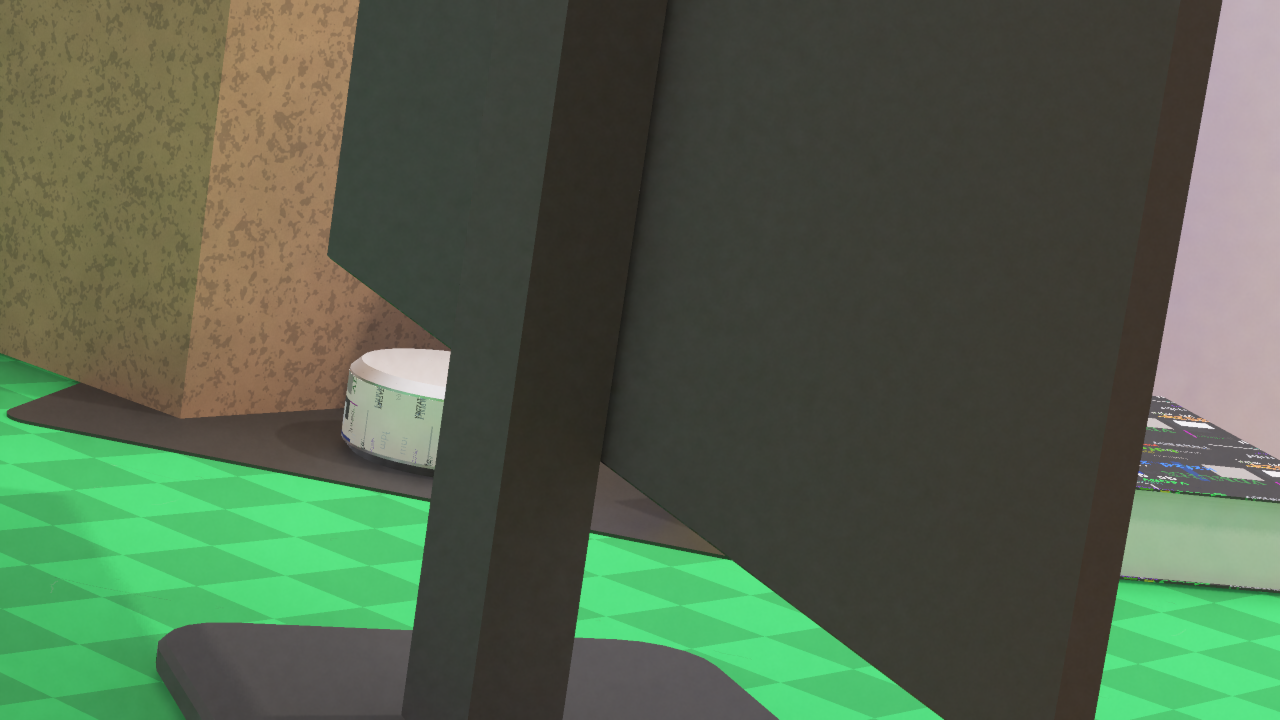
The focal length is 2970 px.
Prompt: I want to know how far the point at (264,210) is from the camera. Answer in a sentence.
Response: In this image, the depth of the point at (264,210) is roughly 116.5 cm.

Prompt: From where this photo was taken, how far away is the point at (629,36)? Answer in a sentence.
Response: Seen from the camera, the point at (629,36) lies at a depth of 71.6 cm.

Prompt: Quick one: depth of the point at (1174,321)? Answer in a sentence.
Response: The depth at the point at (1174,321) is 398.6 cm.

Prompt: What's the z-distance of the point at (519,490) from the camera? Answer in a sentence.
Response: The point at (519,490) appears at a camera distance of 73.1 cm.

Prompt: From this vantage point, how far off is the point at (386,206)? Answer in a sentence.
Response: In camera coordinates, the point at (386,206) has a depth of 94.1 cm.

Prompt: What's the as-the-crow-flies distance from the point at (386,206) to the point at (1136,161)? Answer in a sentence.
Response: The distance of the point at (386,206) from the point at (1136,161) is about 46.5 cm.

